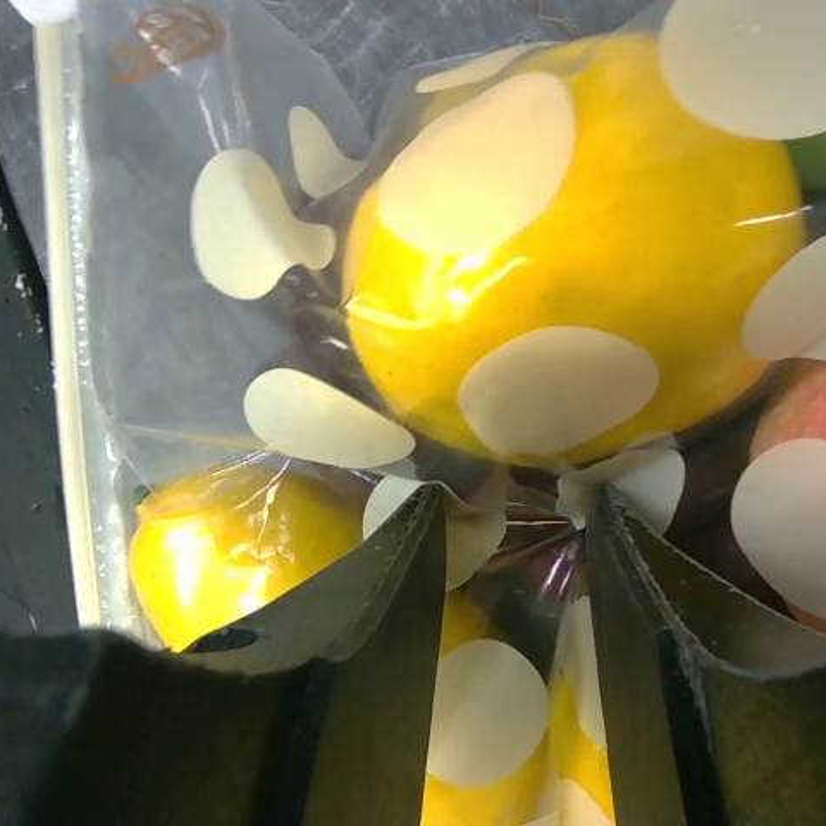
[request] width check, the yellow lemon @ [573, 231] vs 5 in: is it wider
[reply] No
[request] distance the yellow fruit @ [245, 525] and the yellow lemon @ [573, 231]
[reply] Approx. 10.0 cm
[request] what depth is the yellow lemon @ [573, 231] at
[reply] Approx. 9.3 cm
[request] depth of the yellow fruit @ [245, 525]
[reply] Approx. 15.5 cm
